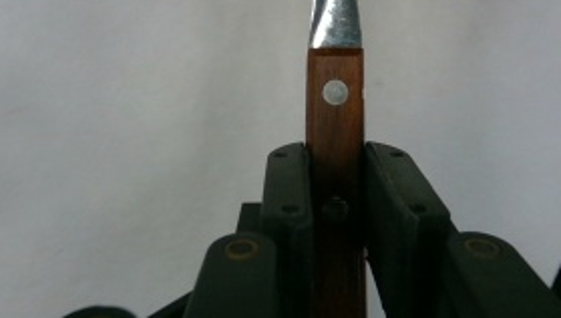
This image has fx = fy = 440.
Input: What is the true 3D distance from the spot at pixel (69,254) to the spot at pixel (266,21)? A rough figure will do.
Output: 0.10 metres.
Input: How far from the camera would you say the spot at pixel (407,35) is? A rough figure will do.
Output: 0.15 metres.
Input: I want to know how far the spot at pixel (465,168) is from the camera. A rough figure will do.
Output: 0.15 metres.
Input: depth of the spot at pixel (266,21) relative to the spot at pixel (433,204), how much more
A rough figure will do.
Output: 0.07 metres.
Input: I'm checking: the spot at pixel (71,85) further than 0.34 metres from the camera? True or false?
Output: False.
